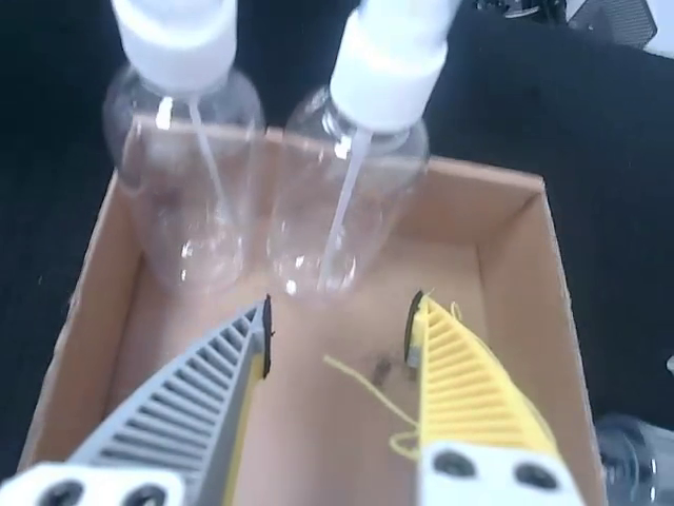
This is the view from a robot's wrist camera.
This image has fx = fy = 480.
Where along the depth axis is the box floor at pixel column 459, row 276, counting from the camera, in cm? Just the number.
Answer: 22.5
What's the camera depth reading for the surface at column 517, row 195, in cm? Just the number.
Answer: 19.9
Between the surface at column 375, row 319 and the surface at column 278, row 451, which is at greater depth?
Answer: surface at column 375, row 319
Farther one, the surface at column 557, row 378 or the surface at column 609, row 356?
Answer: surface at column 609, row 356
i need the depth for the surface at column 382, row 393
Answer in cm. Just the number.
Answer: 19.3
Check whether the distance from the camera to the surface at column 119, row 298 exceeds 30 cm. Answer yes or no.
Answer: no
Q: distance between the surface at column 278, row 451 and the surface at column 375, row 319, in cm? Just the number.
Answer: 6.6
